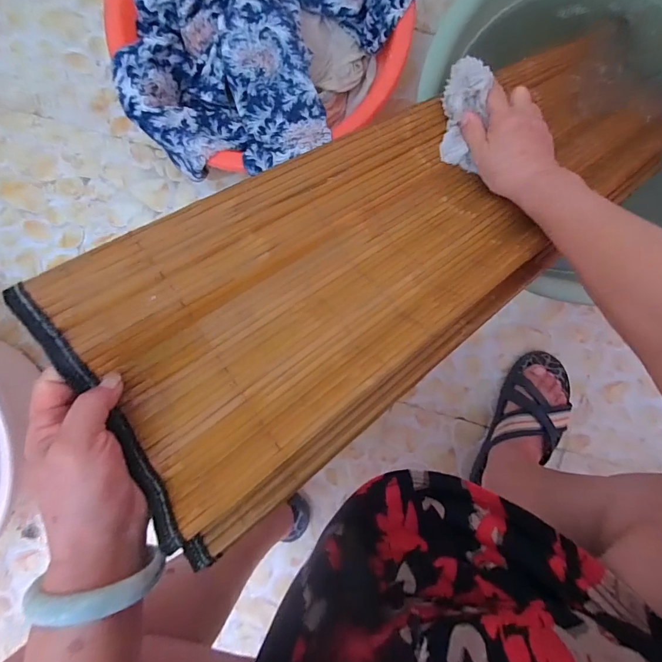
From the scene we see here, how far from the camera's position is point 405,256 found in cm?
37.6

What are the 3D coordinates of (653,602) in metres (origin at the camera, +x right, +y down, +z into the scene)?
(0.208, 0.172, 0.258)

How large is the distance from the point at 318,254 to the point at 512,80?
33.5 centimetres

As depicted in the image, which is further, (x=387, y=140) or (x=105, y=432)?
(x=387, y=140)

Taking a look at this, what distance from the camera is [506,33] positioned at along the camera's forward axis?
447 mm

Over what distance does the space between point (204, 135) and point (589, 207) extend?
1.511 feet

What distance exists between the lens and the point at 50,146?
2.074ft

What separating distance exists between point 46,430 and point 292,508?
476 mm

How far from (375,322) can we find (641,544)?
0.249 meters

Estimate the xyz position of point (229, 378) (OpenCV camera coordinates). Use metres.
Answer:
(-0.082, 0.037, 0.323)

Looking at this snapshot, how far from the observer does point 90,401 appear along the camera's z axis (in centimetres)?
26.8

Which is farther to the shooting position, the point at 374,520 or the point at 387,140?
the point at 374,520

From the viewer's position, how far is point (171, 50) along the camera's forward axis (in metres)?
0.474

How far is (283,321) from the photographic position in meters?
0.348

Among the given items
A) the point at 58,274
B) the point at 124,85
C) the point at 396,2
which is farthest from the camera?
the point at 124,85

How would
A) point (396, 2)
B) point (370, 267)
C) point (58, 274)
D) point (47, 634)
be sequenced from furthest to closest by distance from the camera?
1. point (396, 2)
2. point (370, 267)
3. point (58, 274)
4. point (47, 634)

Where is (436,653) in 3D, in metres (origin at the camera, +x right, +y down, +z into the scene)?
(0.068, 0.203, 0.266)

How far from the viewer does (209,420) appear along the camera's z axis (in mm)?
312

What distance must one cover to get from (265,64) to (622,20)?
1.495ft

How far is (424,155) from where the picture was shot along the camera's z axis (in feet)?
1.310

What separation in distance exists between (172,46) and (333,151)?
12.43 inches

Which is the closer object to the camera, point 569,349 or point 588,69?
point 588,69

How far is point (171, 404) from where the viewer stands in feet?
1.030
